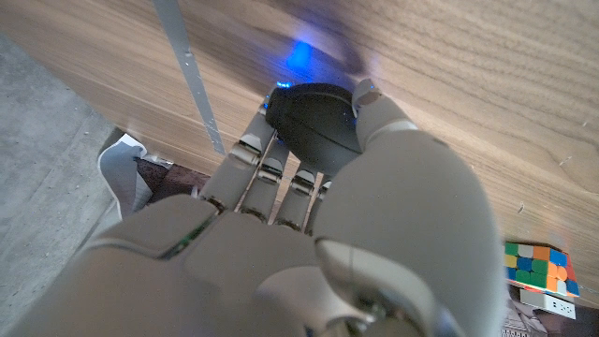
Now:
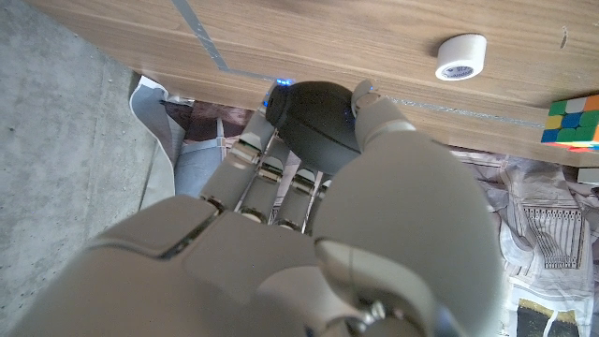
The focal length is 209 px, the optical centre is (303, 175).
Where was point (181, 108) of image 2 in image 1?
[155, 167]
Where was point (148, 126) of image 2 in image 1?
[110, 183]
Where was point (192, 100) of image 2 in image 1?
[170, 163]
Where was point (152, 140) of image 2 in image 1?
[108, 198]
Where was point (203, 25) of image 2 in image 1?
[215, 120]
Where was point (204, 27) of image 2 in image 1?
[215, 121]
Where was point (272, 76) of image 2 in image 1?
hidden
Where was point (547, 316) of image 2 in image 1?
out of view
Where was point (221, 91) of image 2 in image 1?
[207, 164]
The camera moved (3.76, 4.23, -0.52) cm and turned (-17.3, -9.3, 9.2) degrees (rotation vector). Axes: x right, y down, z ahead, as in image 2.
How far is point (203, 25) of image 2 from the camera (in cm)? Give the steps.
In image 1: (215, 120)
Lens distortion: small, but non-square pixels can throw off triangulation
Depth by eye ≈ 25.4 cm
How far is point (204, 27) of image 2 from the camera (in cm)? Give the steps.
In image 1: (215, 121)
Lens distortion: small, but non-square pixels can throw off triangulation
Depth by eye ≈ 25.7 cm
